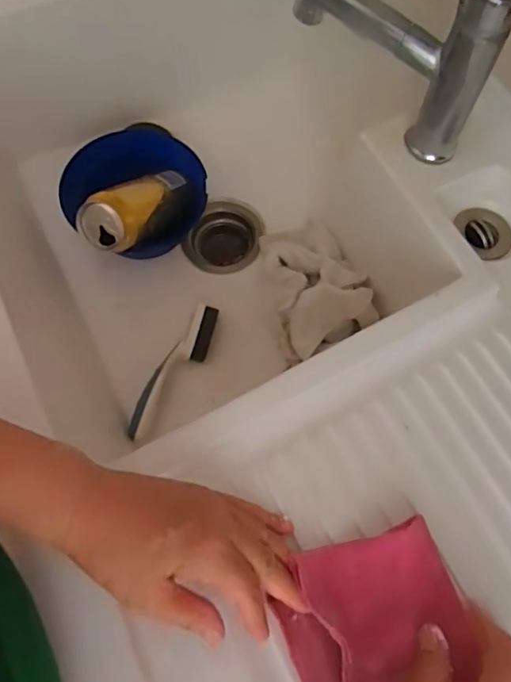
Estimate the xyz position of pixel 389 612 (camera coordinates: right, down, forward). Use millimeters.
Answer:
(89, 176, 379)

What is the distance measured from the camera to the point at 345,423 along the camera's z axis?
440mm

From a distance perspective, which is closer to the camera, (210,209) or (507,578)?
(507,578)

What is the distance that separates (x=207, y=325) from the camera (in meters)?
0.66

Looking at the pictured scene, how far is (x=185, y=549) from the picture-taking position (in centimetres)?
33.2

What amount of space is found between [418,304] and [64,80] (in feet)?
1.81

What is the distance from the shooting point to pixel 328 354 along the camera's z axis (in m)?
0.45

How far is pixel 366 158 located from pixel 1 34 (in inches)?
19.23

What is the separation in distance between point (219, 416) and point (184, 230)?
30.9cm

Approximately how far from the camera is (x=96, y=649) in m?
0.38

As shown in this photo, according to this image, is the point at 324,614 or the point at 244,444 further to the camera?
the point at 244,444

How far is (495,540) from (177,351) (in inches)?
14.81

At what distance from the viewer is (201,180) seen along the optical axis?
0.66 m

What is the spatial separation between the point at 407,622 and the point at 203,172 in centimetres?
51.4

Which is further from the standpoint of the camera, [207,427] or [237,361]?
[237,361]

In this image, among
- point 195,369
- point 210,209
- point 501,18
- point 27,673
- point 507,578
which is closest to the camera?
point 27,673

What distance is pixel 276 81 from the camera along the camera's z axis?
737 mm

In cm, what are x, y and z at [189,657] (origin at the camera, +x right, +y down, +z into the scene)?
(-4.0, 20.0, 38.2)

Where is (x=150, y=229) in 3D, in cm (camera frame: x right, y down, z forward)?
(-11.6, -12.6, 61.3)

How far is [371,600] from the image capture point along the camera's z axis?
1.251ft

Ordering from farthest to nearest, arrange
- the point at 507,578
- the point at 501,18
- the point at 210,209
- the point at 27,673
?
the point at 210,209, the point at 507,578, the point at 501,18, the point at 27,673

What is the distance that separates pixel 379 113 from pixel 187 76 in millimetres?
283

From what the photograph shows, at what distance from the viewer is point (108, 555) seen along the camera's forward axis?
0.33m
